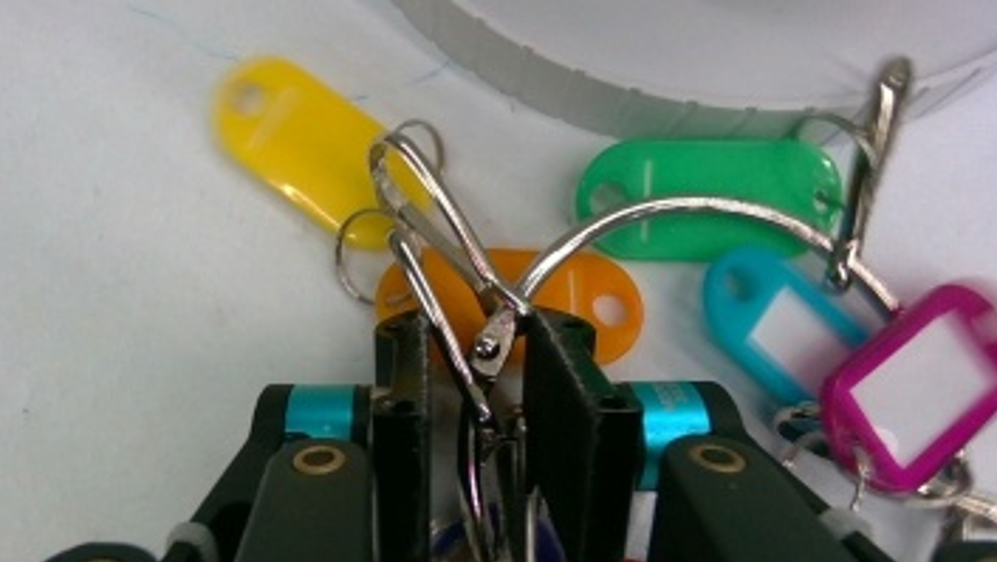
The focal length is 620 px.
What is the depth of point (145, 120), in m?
0.12
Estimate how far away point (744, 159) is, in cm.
10.7
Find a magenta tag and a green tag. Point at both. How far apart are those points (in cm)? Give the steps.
Magenta tag: at (919, 388), depth ≈ 9.8 cm
Green tag: at (775, 173), depth ≈ 10.7 cm
Gap in the image plane ≈ 4.1 cm
Depth gap = 10.7 - 9.8 = 0.9 cm
Straight-line distance = √(gap in the image plane² + depth gap²) = √(4.1² + 0.9²) = 4.2 cm
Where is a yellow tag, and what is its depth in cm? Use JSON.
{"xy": [292, 131], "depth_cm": 11.8}
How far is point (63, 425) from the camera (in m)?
0.11
